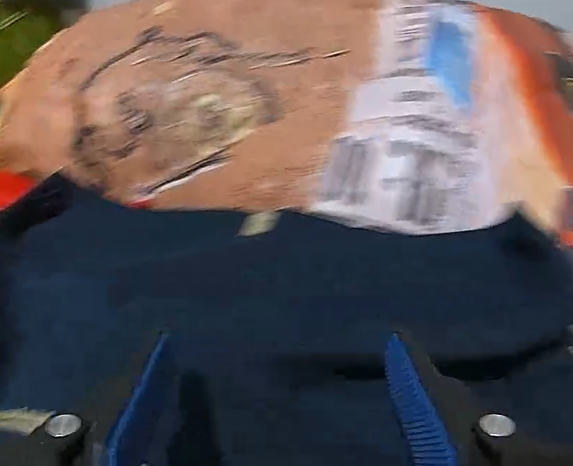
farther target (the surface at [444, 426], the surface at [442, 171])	The surface at [442, 171].
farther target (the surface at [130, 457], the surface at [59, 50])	The surface at [59, 50].
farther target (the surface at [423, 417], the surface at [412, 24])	The surface at [412, 24].
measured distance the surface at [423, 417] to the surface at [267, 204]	250 mm.
